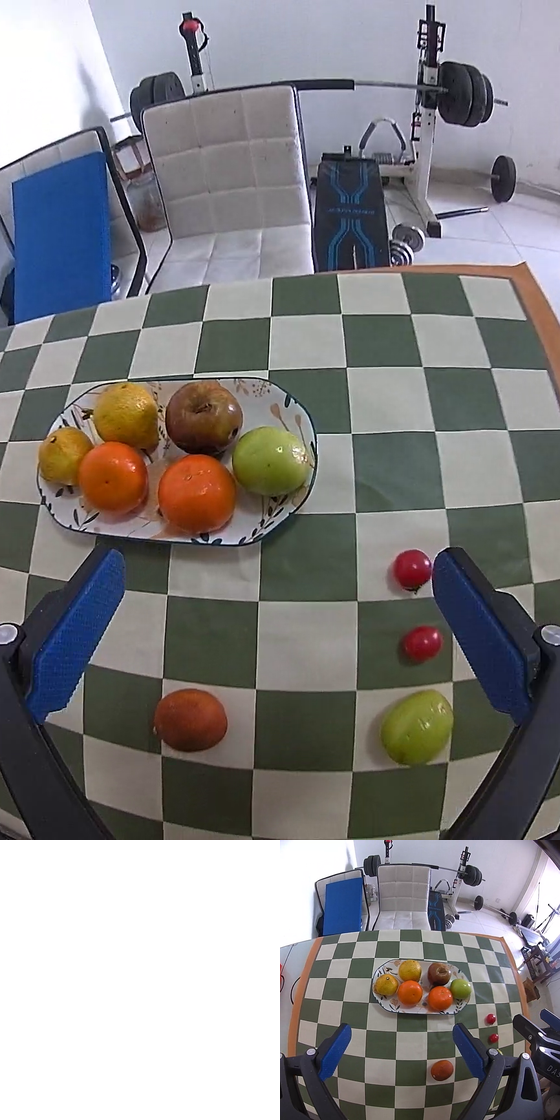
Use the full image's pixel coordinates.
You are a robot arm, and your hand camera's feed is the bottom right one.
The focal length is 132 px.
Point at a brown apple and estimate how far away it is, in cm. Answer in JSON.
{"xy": [438, 973], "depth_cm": 32.5}
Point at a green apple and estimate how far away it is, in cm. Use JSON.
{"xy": [461, 988], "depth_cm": 31.3}
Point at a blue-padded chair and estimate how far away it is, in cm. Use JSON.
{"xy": [343, 906], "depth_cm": 74.7}
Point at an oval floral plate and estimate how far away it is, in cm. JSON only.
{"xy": [461, 1006], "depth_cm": 32.6}
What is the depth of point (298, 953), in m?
0.436
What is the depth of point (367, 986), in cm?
37.7
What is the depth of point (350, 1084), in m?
0.262
